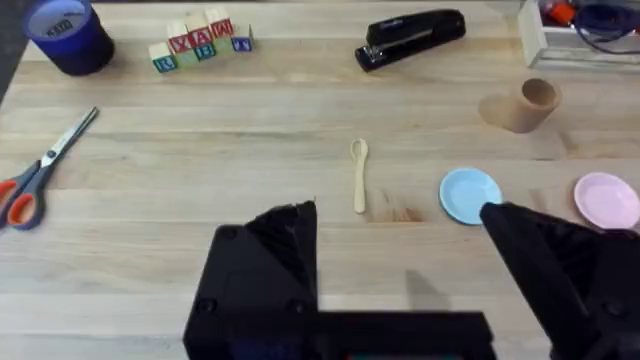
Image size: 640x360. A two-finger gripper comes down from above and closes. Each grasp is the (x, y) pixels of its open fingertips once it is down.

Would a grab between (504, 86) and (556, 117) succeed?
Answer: Yes

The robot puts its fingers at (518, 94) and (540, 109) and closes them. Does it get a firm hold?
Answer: No

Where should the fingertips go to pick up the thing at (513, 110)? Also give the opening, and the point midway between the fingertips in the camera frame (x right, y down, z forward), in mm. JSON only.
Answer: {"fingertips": [[501, 89], [553, 122]], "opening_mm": 80, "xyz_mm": [290, -108, 504]}

